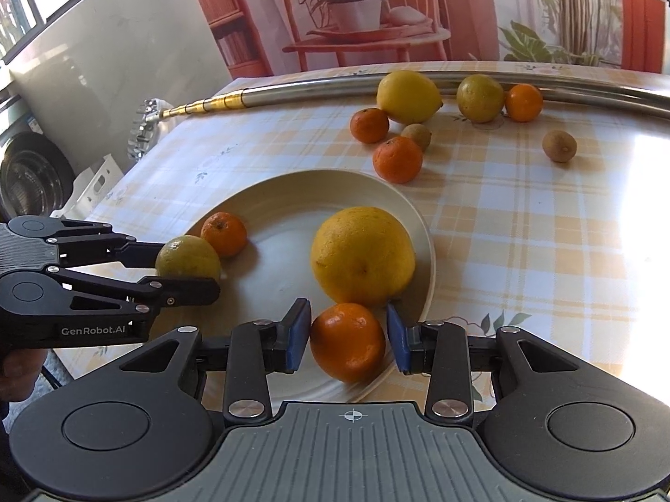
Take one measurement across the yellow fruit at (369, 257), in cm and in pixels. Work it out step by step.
Actual size ≈ 5.3 cm
Edges: (310, 257), (415, 257)
Apparent size = 415 − 310 = 105 px
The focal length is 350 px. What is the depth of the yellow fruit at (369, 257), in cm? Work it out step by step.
Distance = focal length × actual size / apparent size = 350 × 5.3 / 105 = 17.7 cm
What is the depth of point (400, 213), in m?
0.223
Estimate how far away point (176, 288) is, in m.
0.186
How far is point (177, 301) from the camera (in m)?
0.187
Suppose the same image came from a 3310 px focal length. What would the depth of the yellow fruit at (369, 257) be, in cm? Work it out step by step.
Distance = focal length × actual size / apparent size = 3310 × 5.3 / 105 = 167.1 cm
